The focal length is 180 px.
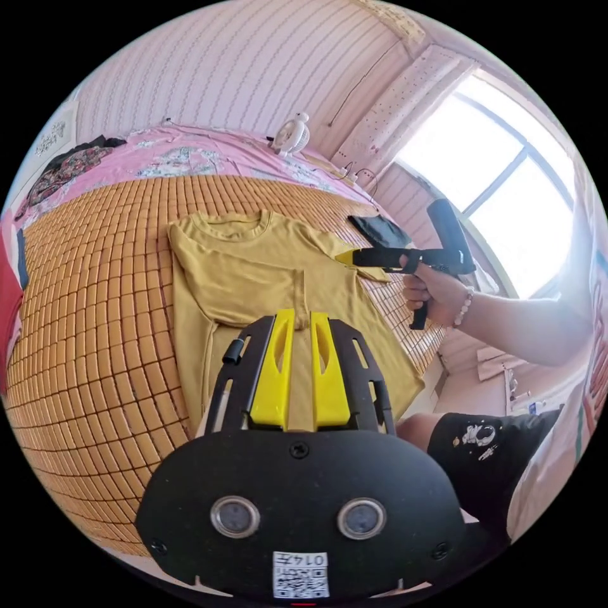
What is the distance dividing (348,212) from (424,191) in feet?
4.47

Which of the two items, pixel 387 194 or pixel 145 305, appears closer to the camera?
pixel 145 305

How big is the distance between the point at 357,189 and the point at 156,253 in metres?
1.45

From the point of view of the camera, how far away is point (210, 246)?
0.35 meters

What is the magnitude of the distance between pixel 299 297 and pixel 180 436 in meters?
0.33

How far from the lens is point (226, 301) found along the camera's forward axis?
30.4cm

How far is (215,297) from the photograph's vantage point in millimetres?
297

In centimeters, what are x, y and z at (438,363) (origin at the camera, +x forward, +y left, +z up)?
(173.3, -159.8, -63.2)

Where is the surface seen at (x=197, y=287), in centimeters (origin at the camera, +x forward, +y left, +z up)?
(29.0, 19.6, 4.2)

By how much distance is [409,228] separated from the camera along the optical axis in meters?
1.59

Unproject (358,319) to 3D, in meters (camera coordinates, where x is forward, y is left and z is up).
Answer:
(0.429, -0.130, -0.022)

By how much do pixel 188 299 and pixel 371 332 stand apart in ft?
1.34

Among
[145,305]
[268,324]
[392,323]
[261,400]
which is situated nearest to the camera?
[261,400]

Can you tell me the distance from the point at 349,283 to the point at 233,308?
0.32 m

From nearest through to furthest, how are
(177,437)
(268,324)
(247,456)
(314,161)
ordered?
(247,456)
(268,324)
(177,437)
(314,161)

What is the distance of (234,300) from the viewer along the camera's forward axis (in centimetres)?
31.3

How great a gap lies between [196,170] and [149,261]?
50.5cm

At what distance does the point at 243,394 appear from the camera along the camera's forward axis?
2.64 inches

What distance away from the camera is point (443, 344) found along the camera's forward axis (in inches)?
66.13

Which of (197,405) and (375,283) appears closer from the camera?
(197,405)

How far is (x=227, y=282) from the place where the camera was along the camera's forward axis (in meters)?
0.32

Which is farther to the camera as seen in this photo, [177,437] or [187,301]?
[187,301]

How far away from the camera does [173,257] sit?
0.947 ft
